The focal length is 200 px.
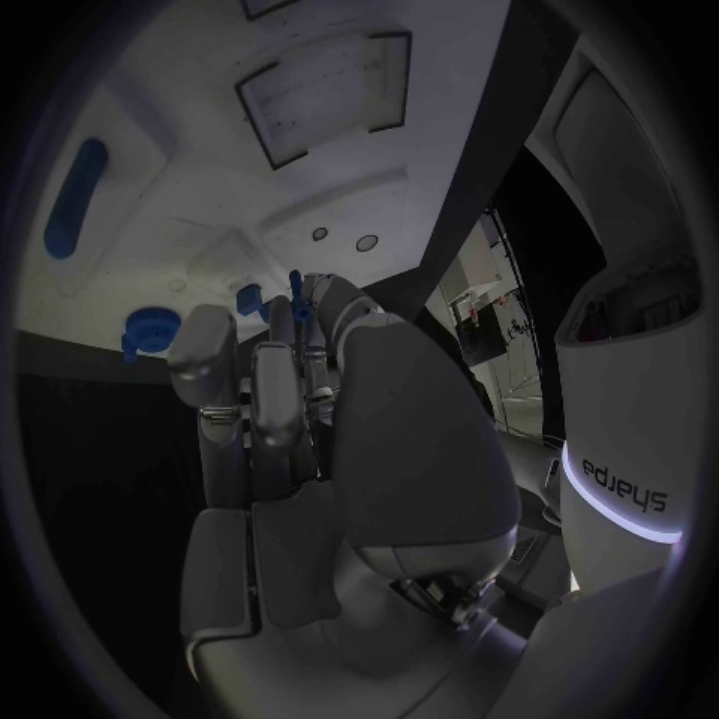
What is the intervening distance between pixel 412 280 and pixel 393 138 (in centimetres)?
24.9

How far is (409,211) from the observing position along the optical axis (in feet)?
0.540

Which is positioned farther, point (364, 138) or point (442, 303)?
point (442, 303)

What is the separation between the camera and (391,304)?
15.98 inches

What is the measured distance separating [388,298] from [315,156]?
0.953 ft

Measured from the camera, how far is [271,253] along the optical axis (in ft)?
0.495

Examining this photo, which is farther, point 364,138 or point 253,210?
point 253,210

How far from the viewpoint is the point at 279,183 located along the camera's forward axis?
101 millimetres

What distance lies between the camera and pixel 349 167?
0.106 m

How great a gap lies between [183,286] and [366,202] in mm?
162

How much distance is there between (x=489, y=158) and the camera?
11.9cm

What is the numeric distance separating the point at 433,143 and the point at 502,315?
3.451 metres

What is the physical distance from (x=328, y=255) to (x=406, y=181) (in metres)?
0.086

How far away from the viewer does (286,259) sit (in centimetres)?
16.2

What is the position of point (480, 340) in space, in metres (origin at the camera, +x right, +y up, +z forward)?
(1.087, 0.129, 1.546)

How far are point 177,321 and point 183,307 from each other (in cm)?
1.7

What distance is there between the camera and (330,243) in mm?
162

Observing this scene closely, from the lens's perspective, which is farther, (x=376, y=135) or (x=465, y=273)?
(x=465, y=273)

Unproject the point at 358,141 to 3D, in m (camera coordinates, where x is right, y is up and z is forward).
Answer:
(0.002, 0.101, 0.091)

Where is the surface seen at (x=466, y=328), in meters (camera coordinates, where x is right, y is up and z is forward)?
(0.945, 0.207, 1.542)

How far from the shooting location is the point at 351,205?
13.2 cm

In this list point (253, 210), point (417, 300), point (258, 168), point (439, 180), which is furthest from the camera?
point (417, 300)

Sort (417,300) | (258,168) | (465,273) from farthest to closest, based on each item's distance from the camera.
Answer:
1. (465,273)
2. (417,300)
3. (258,168)
